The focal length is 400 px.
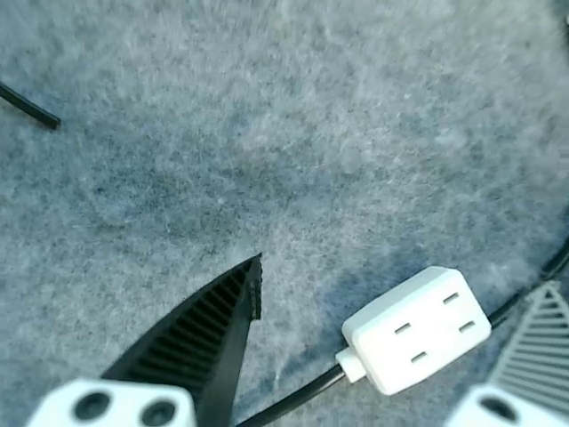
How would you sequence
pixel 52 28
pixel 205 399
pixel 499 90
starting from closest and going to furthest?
pixel 205 399
pixel 499 90
pixel 52 28

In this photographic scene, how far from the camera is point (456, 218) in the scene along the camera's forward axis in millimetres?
175

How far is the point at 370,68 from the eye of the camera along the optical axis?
0.628 feet

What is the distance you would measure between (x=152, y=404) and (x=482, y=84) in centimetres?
17.8

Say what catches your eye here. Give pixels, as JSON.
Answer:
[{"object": "white outlet socket", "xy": [418, 329]}]

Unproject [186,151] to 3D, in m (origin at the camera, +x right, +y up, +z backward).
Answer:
(-0.052, 0.034, -0.213)

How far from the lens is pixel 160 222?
21.0 centimetres

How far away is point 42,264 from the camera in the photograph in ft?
0.73

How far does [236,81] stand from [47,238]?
0.14m

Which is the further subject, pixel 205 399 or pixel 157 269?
pixel 157 269

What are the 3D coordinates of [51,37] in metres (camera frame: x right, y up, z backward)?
(-0.142, 0.108, -0.244)

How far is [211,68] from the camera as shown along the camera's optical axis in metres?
0.21

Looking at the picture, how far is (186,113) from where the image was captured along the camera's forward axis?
217 mm

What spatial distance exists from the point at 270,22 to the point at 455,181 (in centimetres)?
12.1

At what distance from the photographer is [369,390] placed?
0.17m

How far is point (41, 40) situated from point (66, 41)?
16 millimetres

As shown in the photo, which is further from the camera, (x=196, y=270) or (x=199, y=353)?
(x=196, y=270)

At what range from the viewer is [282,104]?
0.20m
